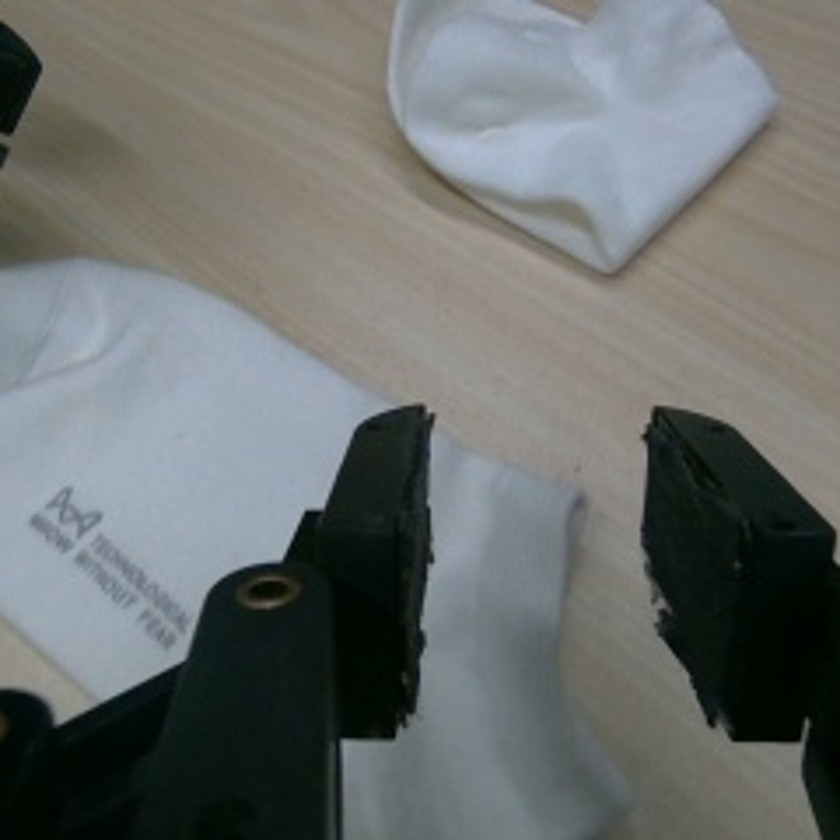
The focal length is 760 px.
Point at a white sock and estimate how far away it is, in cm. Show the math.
Position in the image: (579, 120)
Edges: (407, 136), (750, 136)
Size in pixels = 750 - 407 = 343 px
True size ~ 9.2 cm
Distance = focal length * true size / size in pixels = 760 * 9.2 / 343 = 20.4 cm
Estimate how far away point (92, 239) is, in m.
0.20
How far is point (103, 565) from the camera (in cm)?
15.3
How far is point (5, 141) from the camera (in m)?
0.22
